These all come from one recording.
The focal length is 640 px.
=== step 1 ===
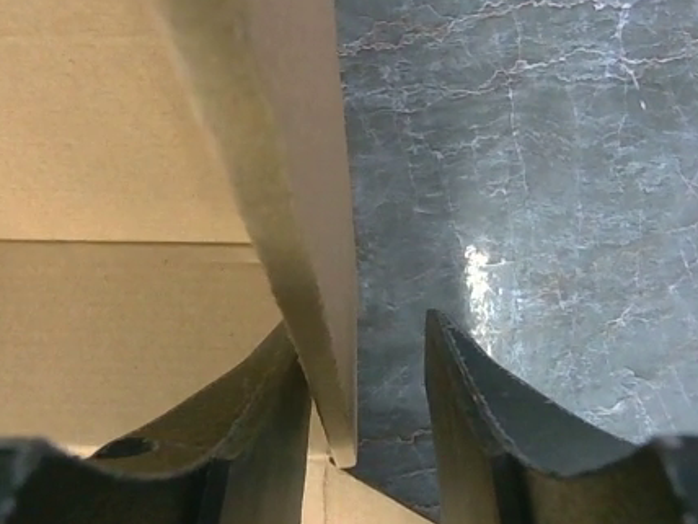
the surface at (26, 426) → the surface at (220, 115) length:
14.2 centimeters
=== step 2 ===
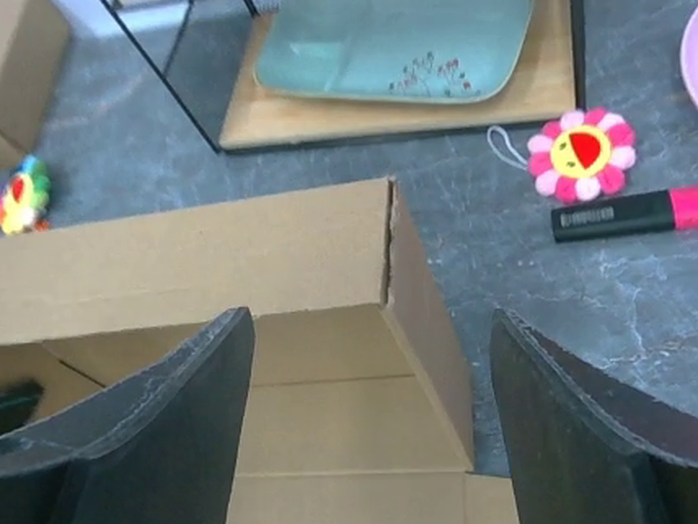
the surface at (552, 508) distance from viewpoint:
10.1 centimeters
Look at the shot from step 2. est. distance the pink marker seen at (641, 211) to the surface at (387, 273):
22.8 centimeters
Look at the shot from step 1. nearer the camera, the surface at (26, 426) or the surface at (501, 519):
The surface at (501, 519)
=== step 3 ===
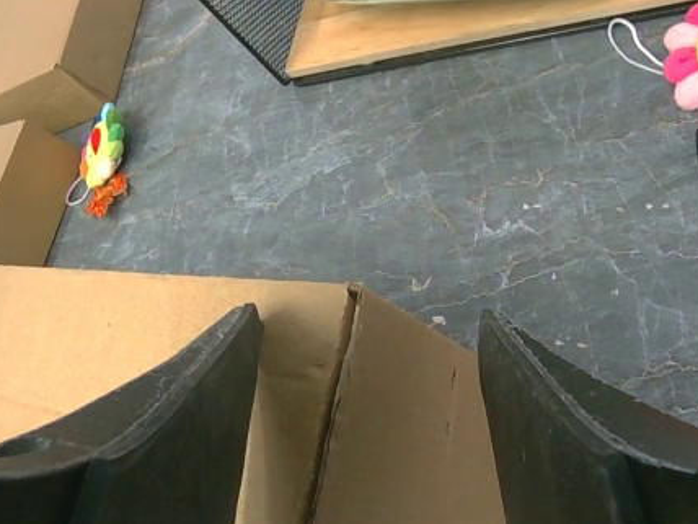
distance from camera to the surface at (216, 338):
12.5 centimeters
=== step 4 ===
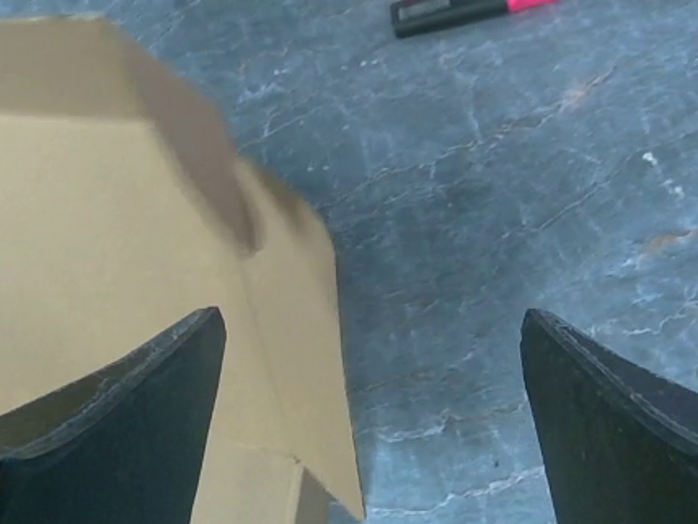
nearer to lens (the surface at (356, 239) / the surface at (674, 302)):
The surface at (674, 302)
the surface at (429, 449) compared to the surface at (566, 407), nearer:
The surface at (566, 407)
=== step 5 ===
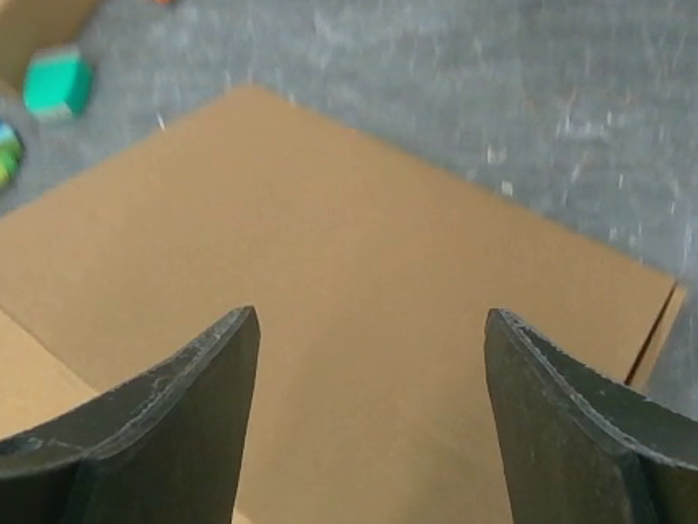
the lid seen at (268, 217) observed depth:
28.6 centimeters
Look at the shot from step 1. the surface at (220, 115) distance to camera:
6.3 centimeters
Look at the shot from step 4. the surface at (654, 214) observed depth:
34.3 centimeters
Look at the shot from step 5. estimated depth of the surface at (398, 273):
26.4 centimeters
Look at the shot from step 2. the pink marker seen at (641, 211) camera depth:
38.6 centimeters
